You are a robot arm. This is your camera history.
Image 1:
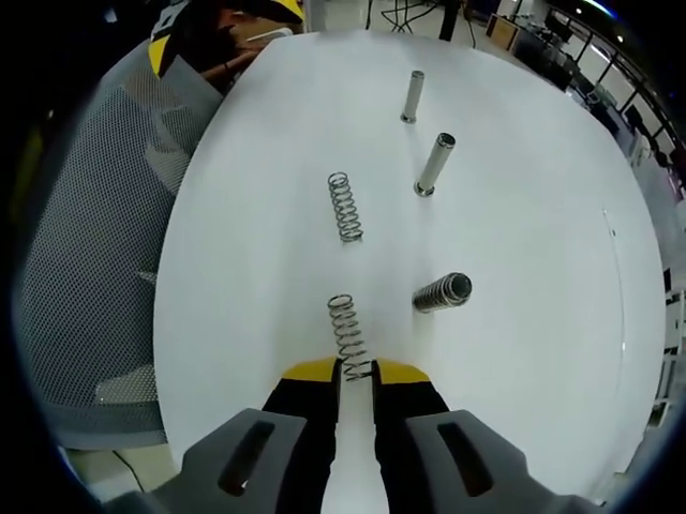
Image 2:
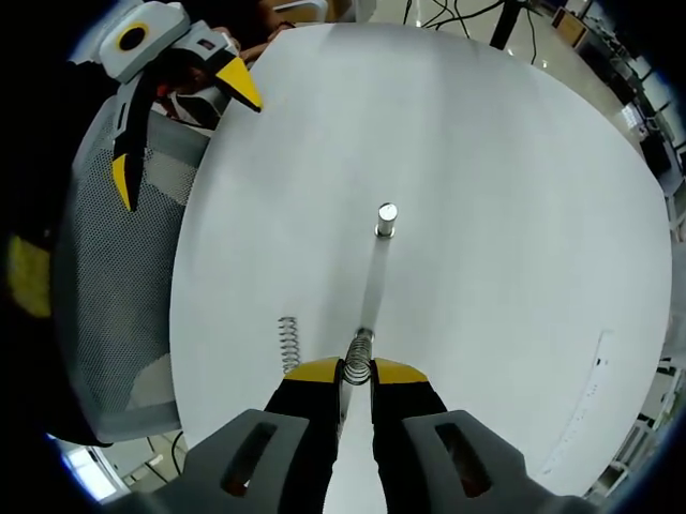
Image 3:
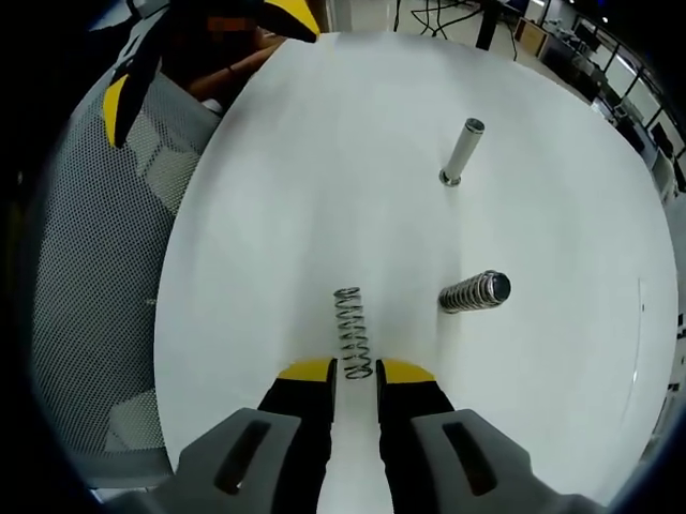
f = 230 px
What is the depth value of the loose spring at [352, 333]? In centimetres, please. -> I'd estimate 12.7 centimetres.
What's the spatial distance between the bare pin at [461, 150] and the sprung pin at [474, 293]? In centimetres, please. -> Roughly 8.8 centimetres in a straight line.
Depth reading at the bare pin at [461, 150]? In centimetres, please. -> The bare pin at [461, 150] sits about 11.6 centimetres away.
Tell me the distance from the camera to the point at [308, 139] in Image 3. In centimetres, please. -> 17.0 centimetres.
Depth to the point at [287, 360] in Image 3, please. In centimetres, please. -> About 12.5 centimetres from the camera.
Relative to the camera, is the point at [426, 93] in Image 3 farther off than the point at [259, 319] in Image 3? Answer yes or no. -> yes
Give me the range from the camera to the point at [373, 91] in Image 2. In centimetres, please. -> The camera is 20.4 centimetres from the point at [373, 91] in Image 2.
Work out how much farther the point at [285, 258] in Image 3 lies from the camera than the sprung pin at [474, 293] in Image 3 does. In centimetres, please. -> It's 5.5 centimetres farther away.
